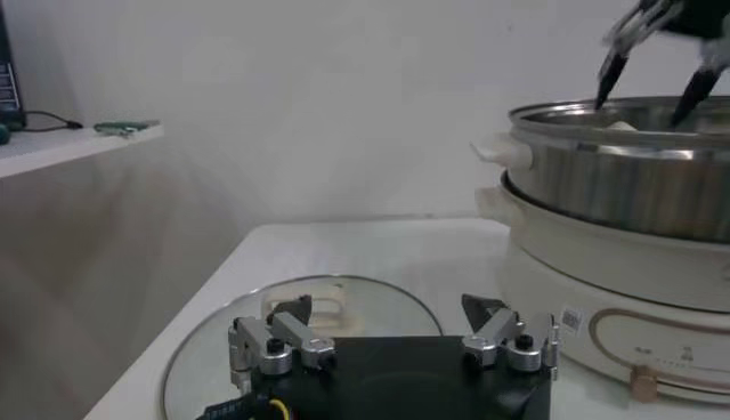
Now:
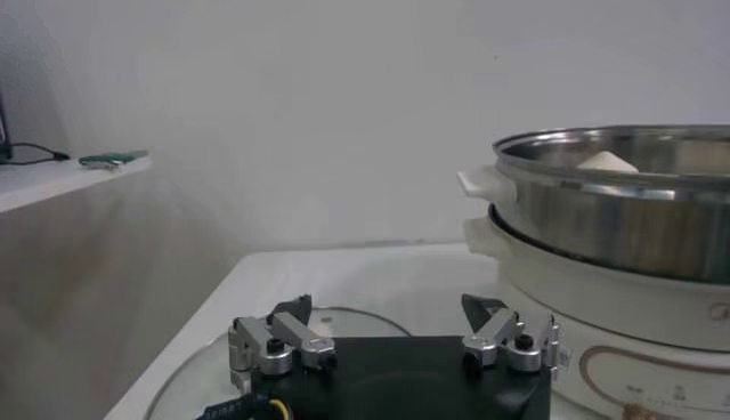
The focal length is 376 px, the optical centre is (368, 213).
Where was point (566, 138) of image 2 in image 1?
[582, 109]
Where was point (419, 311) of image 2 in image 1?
[428, 279]
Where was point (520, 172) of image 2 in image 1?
[536, 137]
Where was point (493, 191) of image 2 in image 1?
[508, 155]
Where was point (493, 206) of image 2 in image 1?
[506, 174]
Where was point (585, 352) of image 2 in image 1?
[595, 314]
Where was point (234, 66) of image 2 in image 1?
[245, 34]
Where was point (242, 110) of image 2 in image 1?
[253, 79]
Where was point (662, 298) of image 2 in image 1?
[675, 260]
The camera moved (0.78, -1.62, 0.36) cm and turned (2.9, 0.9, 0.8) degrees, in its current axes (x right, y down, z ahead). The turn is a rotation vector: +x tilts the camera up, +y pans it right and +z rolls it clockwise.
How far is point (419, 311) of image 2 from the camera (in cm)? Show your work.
Same point in image 1: (428, 279)
Lens distortion: small
With the camera's turn undone = (428, 279) rotated by (-2.9, -0.9, -0.8) degrees = (424, 298)
Parallax in y = 298 - 311 = -13 px
Pixels from centre = 298 - 213 = 85 px
Depth = (focal length * move down - pixels from centre * move ahead) / parallax = (376 * (-1.62) - 85 * 0.36) / (-13) = (-609.12 - 30.6) / (-13) = -639.72 / (-13) = 49.2 cm
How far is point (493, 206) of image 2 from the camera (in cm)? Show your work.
Same point in image 1: (506, 174)
Lens distortion: small
With the camera's turn undone = (506, 174) rotated by (-2.9, -0.9, -0.8) degrees = (498, 191)
Parallax in y = 191 - 206 = -15 px
Pixels from centre = 191 - 213 = -22 px
Depth = (focal length * move down - pixels from centre * move ahead) / parallax = (376 * (-1.62) - (-22) * 0.36) / (-15) = (-609.12 - (-7.92)) / (-15) = -601.2 / (-15) = 40.1 cm
